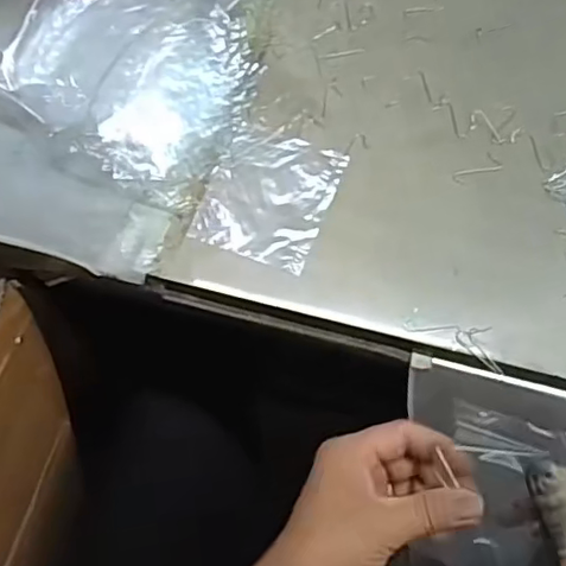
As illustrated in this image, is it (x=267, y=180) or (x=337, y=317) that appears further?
(x=267, y=180)

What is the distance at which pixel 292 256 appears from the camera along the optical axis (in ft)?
1.496

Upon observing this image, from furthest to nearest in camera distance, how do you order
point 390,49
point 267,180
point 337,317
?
point 390,49 > point 267,180 > point 337,317

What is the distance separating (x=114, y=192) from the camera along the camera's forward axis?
0.483m

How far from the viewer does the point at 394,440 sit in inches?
15.25

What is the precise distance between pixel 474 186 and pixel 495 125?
0.057 m

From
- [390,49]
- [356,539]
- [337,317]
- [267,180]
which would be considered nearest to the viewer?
[356,539]

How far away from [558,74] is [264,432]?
1.177 ft

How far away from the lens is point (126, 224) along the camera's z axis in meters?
0.474

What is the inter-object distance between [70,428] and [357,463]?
12.73 inches

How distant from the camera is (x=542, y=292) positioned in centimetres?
43.2

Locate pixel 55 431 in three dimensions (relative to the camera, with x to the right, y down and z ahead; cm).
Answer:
(-19.1, 12.3, 58.6)

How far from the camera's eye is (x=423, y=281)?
1.454 feet

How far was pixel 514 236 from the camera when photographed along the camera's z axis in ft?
1.480

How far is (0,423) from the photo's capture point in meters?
0.493

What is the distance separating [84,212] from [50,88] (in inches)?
4.33

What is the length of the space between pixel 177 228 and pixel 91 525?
11.61 inches

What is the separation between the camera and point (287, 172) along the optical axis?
1.593ft

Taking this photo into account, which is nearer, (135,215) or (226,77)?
(135,215)

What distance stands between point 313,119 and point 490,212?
0.480 ft

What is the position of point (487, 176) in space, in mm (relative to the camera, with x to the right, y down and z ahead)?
(142, -75, 473)

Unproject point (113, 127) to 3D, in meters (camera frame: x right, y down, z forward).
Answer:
(-0.124, -0.115, 0.498)

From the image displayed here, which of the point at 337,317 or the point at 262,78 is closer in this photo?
the point at 337,317
